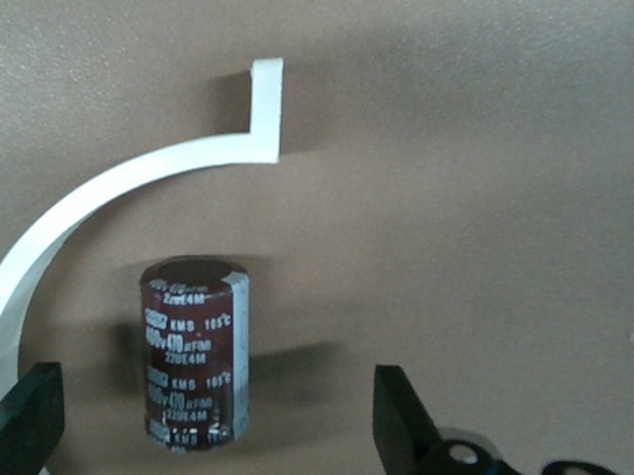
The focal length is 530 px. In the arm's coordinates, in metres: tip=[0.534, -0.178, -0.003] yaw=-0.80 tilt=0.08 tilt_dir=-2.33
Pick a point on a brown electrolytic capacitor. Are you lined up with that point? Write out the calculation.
Brown electrolytic capacitor: at (198, 352)
Going straight down, the gripper lands at: (217, 394)
Error right in the image ~ -0.003 m
Error up in the image ~ 0.026 m
Image right, in the arm's axes = (cos(yaw), sin(yaw)) = (cos(-0.80), sin(-0.80)) = (0.697, -0.717)
Image up, in the arm's axes = (-sin(yaw), cos(yaw)) = (0.717, 0.697)
Move = error right * image right + error up * image up = -0.003 * (0.697, -0.717) + 0.026 * (0.717, 0.697) = (0.017, 0.020) m
Target = tip + move = (0.534, -0.178) + (0.017, 0.020) = (0.551, -0.158) m
Length of the move = sqrt(0.017**2 + 0.020**2) = 0.026 m
Lined up (within 0.02 m)? 0.026 >= 0.02, so no
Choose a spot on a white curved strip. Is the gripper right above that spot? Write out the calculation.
White curved strip: at (51, 249)
Going straight down, the gripper lands at: (217, 394)
Error right in the image ~ -0.042 m
Error up in the image ~ 0.052 m
Image right, in the arm's axes = (cos(yaw), sin(yaw)) = (cos(-0.80), sin(-0.80)) = (0.697, -0.717)
Image up, in the arm's axes = (-sin(yaw), cos(yaw)) = (0.717, 0.697)
Move = error right * image right + error up * image up = -0.042 * (0.697, -0.717) + 0.052 * (0.717, 0.697) = (0.008, 0.066) m
Target = tip + move = (0.534, -0.178) + (0.008, 0.066) = (0.542, -0.112) m
Length of the move = sqrt(0.008**2 + 0.066**2) = 0.066 m
Lined up (within 0.02 m)? 0.066 >= 0.02, so no
